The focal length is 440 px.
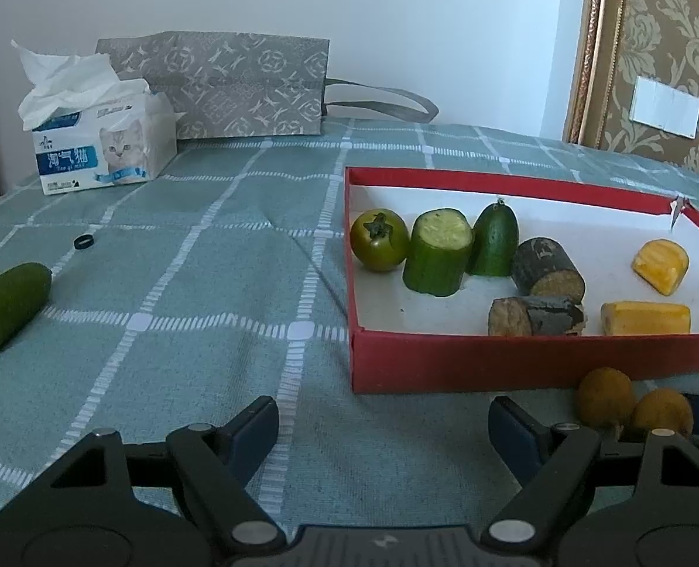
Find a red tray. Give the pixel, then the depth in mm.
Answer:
[565, 363], 169 mm

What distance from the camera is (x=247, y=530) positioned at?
0.198 feet

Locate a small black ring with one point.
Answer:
[85,241]

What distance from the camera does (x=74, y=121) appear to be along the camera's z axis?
33.9 cm

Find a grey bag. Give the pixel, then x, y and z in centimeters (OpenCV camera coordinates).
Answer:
[237, 86], at (-13.2, -22.8, 46.0)

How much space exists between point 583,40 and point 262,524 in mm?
799

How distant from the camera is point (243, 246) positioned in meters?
0.280

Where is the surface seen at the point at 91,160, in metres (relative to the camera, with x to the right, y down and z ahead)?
(-0.247, -0.118, 0.355)

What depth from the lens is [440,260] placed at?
0.225 meters

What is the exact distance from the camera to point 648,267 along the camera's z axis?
259 mm

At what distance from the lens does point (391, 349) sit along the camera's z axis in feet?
0.537

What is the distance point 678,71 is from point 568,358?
80.6 cm

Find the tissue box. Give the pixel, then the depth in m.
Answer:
(105,156), 0.355 m

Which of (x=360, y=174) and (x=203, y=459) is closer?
(x=203, y=459)

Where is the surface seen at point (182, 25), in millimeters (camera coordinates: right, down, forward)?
(-320, -481, 674)

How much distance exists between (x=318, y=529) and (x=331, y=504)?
84mm

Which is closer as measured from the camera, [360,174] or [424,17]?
[360,174]

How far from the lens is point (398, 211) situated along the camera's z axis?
32.2 cm

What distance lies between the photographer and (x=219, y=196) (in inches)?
13.82

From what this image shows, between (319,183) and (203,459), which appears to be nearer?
(203,459)

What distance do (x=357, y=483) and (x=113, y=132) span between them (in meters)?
0.366

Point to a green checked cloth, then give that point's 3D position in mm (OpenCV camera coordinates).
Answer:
(202,273), at (-89, -7, 254)
